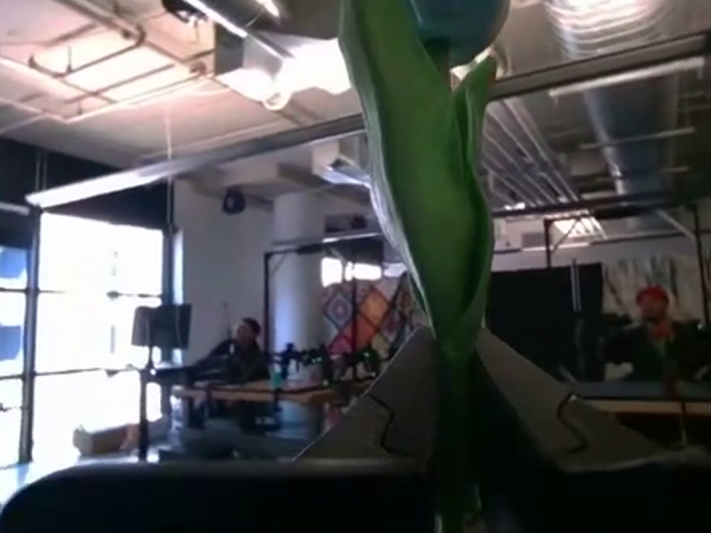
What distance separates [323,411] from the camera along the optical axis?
3.352 meters

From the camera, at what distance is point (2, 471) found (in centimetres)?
408.8

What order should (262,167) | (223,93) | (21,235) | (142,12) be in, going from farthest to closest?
(262,167), (21,235), (223,93), (142,12)

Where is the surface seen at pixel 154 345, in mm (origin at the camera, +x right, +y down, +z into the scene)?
(-1426, 571, 3912)

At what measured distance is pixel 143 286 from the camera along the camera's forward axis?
525.3 cm

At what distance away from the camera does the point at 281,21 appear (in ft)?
8.147

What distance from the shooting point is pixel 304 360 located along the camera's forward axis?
3744mm

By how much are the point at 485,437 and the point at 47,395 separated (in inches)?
204.94

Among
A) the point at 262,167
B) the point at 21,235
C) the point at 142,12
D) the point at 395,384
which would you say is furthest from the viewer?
the point at 262,167

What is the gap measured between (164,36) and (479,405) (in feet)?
12.256

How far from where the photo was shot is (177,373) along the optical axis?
12.615 ft

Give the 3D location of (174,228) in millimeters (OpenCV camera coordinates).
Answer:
(-1763, -371, 5341)

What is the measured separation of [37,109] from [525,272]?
4.220 meters

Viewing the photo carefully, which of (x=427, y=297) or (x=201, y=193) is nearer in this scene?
(x=427, y=297)

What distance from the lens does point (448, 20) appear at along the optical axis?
0.096 m

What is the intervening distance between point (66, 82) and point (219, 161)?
130.3 centimetres

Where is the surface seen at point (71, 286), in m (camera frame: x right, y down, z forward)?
(-2.460, 0.176, 4.817)

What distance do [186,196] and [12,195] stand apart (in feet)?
4.638

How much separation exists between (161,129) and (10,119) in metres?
1.059

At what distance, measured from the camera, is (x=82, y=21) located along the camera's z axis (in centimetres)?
319.7

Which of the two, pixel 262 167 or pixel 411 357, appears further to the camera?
pixel 262 167

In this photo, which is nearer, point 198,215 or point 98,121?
point 98,121

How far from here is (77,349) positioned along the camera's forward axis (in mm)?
4755
